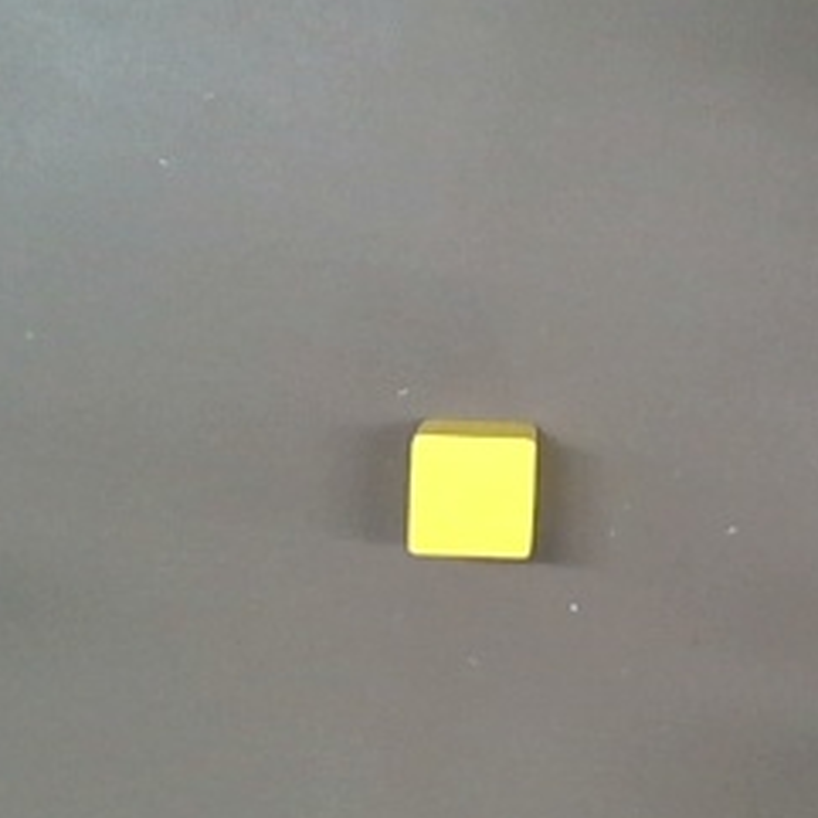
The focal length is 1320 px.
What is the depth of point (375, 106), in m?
0.559
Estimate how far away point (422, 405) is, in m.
0.573
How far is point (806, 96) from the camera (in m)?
0.558
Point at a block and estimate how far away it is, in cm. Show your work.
Position in the image: (476, 490)
Edge pixels: (473, 422), (473, 558)
Size in the image = 558 − 422 = 136 px
True size ≈ 5.5 cm
Depth = focal length × true size ÷ size in the image = 1320 × 5.5 ÷ 136 = 53.4 cm
